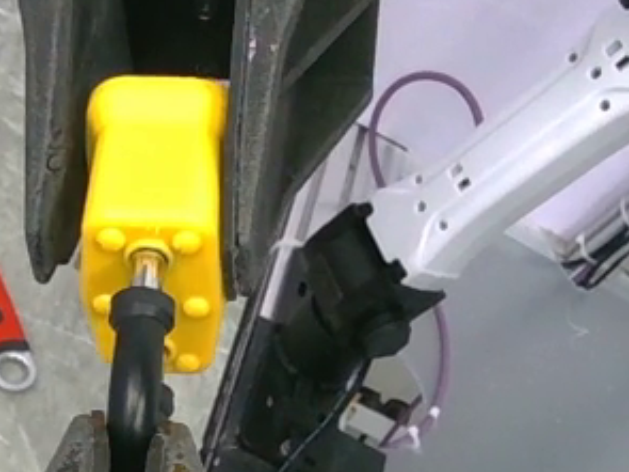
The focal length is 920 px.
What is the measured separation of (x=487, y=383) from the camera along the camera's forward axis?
79.5 centimetres

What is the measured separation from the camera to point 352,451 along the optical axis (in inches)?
26.64

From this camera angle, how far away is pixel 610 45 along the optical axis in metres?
0.52

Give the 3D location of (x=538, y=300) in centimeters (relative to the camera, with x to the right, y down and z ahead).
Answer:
(20.4, 6.2, 89.5)

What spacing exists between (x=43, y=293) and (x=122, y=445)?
1.738 ft

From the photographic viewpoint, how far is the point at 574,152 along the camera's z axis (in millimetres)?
532

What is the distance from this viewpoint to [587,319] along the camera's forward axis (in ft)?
3.00

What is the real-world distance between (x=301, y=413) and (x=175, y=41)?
1.541 feet

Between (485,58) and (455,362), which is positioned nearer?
(455,362)

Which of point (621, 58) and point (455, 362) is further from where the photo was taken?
point (455, 362)

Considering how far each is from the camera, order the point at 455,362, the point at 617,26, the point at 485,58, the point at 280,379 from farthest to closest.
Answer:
the point at 485,58 → the point at 455,362 → the point at 280,379 → the point at 617,26

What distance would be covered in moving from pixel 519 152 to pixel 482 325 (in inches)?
12.63

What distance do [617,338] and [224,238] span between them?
823 millimetres

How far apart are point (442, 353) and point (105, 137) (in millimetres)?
647

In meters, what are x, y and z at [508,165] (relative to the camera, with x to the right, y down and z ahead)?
(0.106, -0.038, 0.545)

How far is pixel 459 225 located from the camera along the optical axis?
0.56 meters

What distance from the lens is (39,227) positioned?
165 mm

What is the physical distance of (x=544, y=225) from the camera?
94.6 centimetres

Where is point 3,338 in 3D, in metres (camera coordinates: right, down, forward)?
(-0.204, 0.066, 0.577)

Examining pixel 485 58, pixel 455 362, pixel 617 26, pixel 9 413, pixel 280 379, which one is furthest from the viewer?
pixel 485 58

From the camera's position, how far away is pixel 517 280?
896mm

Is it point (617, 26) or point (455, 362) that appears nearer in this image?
point (617, 26)

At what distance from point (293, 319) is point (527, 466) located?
236 millimetres
